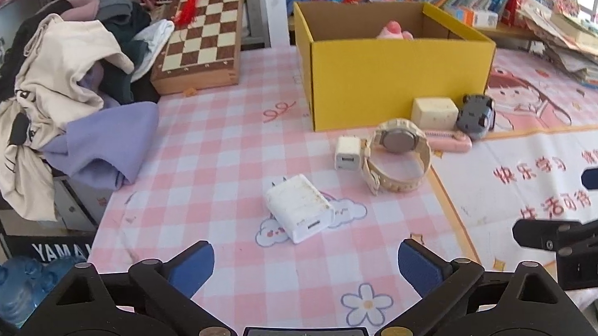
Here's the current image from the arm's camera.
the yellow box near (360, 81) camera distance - 34.1 cm
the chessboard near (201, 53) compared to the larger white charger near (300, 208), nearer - The larger white charger
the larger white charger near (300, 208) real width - 4.5 cm
